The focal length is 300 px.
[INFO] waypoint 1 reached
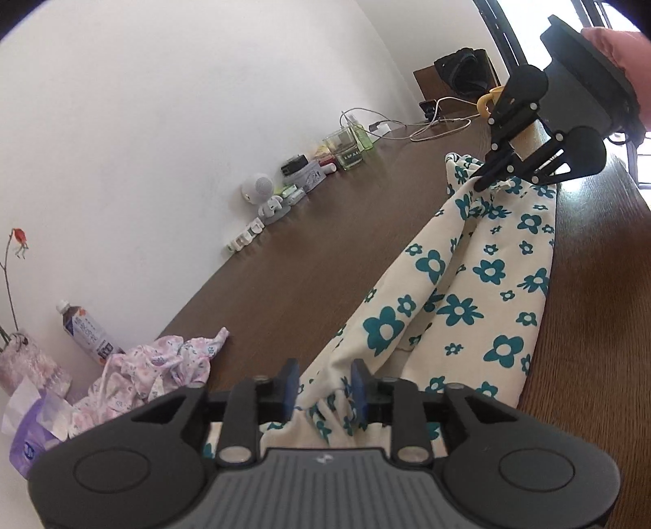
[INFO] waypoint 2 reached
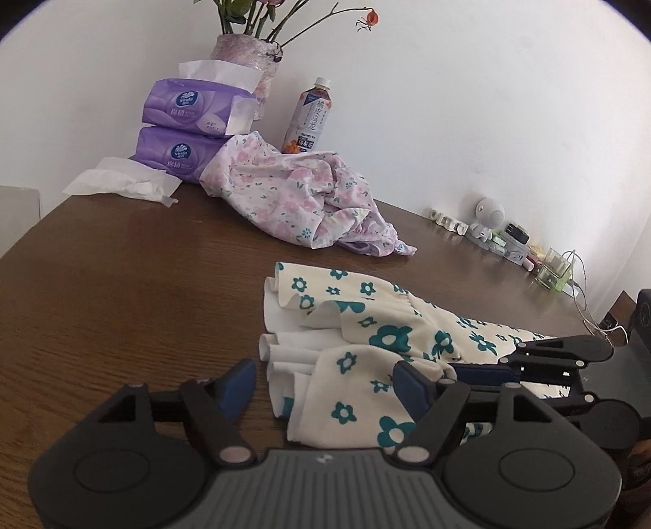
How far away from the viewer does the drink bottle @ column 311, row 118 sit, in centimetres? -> Seen from the camera, the drink bottle @ column 311, row 118 lies at a depth of 49.6 centimetres.
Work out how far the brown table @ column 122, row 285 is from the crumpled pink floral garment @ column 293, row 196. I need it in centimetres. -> A straight line from the brown table @ column 122, row 285 to the crumpled pink floral garment @ column 293, row 196 would be 20.1 centimetres long.
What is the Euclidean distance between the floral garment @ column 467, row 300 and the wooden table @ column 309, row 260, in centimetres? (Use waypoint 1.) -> The distance of the floral garment @ column 467, row 300 from the wooden table @ column 309, row 260 is about 27.9 centimetres.
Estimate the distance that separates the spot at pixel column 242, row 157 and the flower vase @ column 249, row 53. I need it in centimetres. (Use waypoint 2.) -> The actual distance between the spot at pixel column 242, row 157 and the flower vase @ column 249, row 53 is close to 20.8 centimetres.
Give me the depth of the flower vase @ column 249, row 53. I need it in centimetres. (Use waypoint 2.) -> The flower vase @ column 249, row 53 appears at a camera distance of 36.1 centimetres.
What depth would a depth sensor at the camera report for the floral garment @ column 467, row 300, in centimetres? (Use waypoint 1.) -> The picture puts the floral garment @ column 467, row 300 at a depth of 21.4 centimetres.
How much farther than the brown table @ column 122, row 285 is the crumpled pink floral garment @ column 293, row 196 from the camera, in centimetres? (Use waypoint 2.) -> Relative to the brown table @ column 122, row 285, the crumpled pink floral garment @ column 293, row 196 is further back by 13.3 centimetres.
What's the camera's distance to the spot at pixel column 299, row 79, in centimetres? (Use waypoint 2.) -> The spot at pixel column 299, row 79 appears at a camera distance of 49.1 centimetres.
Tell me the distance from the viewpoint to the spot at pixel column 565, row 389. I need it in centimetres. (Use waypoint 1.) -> The distance from the camera to the spot at pixel column 565, row 389 is 13.1 centimetres.
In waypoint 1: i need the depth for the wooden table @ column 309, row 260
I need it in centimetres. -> In camera coordinates, the wooden table @ column 309, row 260 has a depth of 45.2 centimetres.
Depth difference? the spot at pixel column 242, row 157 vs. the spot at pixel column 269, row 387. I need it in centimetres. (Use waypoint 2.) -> Seen from the camera, the spot at pixel column 242, row 157 lies further off than the spot at pixel column 269, row 387 by about 19.2 centimetres.
